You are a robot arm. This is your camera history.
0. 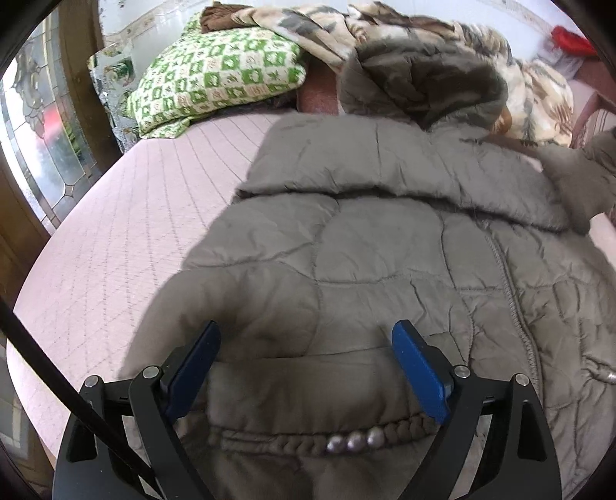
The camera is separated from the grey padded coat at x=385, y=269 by 14.8 cm.
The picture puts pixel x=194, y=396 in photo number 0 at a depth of 7.2 cm.
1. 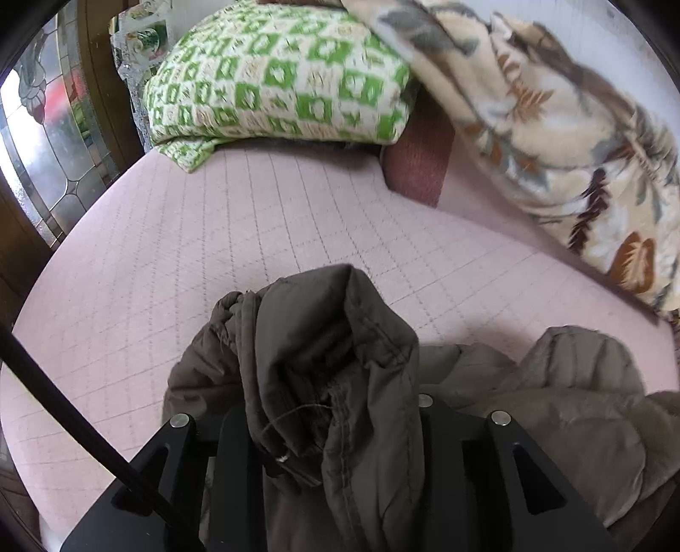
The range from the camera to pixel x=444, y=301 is 26.2 cm.
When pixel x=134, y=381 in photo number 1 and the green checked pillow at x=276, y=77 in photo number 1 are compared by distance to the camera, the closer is pixel x=134, y=381 in photo number 1.
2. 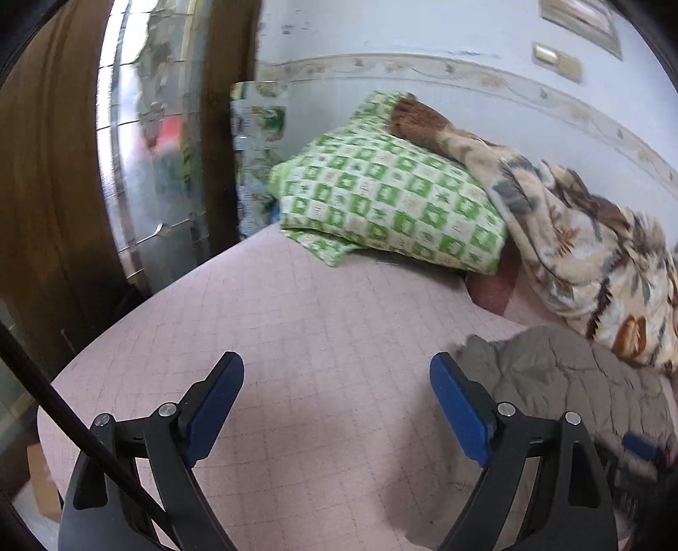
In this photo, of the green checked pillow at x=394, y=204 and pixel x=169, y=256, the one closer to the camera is the green checked pillow at x=394, y=204.
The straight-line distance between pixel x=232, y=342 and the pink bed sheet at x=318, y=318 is 14.3 cm.
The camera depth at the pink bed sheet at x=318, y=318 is 42.1 cm.
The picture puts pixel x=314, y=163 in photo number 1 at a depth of 36.4 cm.
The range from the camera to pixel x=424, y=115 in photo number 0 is 31.7 cm.
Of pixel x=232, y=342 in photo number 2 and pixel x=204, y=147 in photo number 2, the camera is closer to pixel x=232, y=342 in photo number 2.
